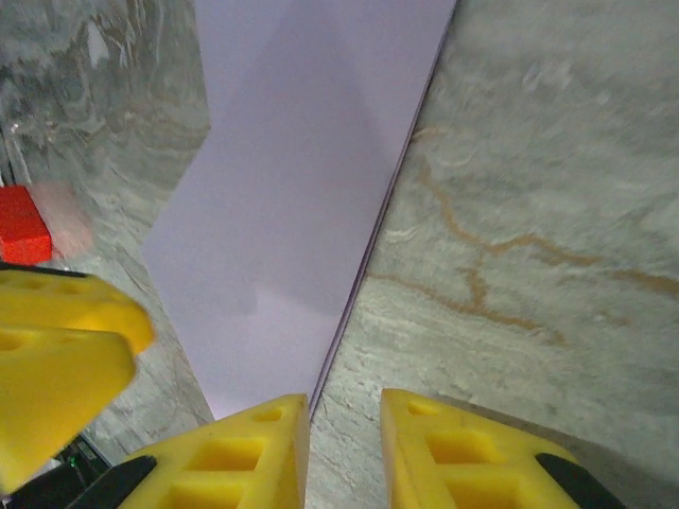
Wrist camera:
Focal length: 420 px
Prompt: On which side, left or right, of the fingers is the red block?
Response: left

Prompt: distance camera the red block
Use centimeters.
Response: 31 cm

